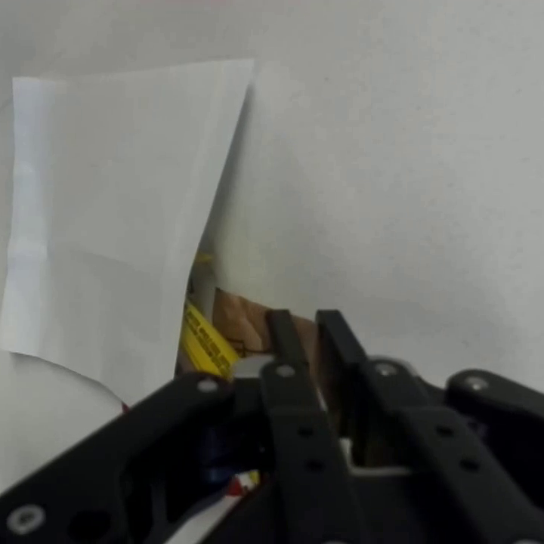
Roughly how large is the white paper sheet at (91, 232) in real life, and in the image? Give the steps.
Physical size ≈ 12.6 cm
Opposite edges: (56, 363), (135, 71)
Size in pixels = √((135 - 56)² + (363 - 71)²) = 302 px
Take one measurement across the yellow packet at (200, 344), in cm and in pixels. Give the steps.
Physical size ≈ 1.3 cm
Opposite edges: (188, 356), (217, 330)
Size in pixels = √((217 - 188)² + (356 - 330)²) = 39 px
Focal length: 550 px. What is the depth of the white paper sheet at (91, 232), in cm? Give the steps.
Distance = focal length × physical size / size in pixels = 550 × 12.6 / 302 = 22.9 cm
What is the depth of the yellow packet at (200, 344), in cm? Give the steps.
Distance = focal length × physical size / size in pixels = 550 × 1.3 / 39 = 18.3 cm
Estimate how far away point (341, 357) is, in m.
0.140
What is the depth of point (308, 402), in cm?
11.0
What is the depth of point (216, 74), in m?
0.194
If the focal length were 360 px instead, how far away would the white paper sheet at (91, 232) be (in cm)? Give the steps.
Distance = focal length × physical size / size in pixels = 360 × 12.6 / 302 = 15.0 cm
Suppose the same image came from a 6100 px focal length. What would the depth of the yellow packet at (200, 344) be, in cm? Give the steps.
Distance = focal length × physical size / size in pixels = 6100 × 1.3 / 39 = 203.3 cm
